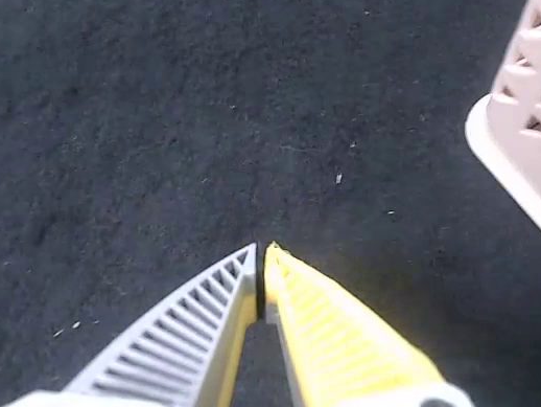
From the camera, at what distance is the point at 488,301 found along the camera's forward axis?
0.533 feet

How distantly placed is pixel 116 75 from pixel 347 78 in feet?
0.350

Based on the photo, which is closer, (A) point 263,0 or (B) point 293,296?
(B) point 293,296

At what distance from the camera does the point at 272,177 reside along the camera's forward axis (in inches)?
7.51

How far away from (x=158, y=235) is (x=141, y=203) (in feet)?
0.054

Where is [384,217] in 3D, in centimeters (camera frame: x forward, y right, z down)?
(17.8, 4.3, 0.5)

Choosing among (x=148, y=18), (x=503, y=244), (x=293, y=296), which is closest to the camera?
(x=293, y=296)

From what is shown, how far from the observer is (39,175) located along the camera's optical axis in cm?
20.6

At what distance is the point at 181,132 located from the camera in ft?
0.673

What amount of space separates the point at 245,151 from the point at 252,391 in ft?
0.300

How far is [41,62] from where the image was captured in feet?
0.758

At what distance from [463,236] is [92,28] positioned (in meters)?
0.197

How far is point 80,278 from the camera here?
0.185 m

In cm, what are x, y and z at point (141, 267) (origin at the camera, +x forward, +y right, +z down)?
(18.4, -4.9, 2.4)

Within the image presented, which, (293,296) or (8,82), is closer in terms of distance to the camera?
(293,296)

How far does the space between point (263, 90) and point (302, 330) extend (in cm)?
13.3

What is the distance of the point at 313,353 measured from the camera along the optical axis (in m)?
0.092

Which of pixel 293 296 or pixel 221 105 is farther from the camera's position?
pixel 221 105

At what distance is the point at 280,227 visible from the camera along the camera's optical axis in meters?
0.182

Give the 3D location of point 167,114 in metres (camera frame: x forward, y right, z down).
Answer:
(0.209, -0.045, -0.039)

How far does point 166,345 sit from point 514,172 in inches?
5.59

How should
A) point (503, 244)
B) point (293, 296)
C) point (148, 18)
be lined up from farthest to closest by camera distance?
point (148, 18) → point (503, 244) → point (293, 296)

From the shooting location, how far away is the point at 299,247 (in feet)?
0.585
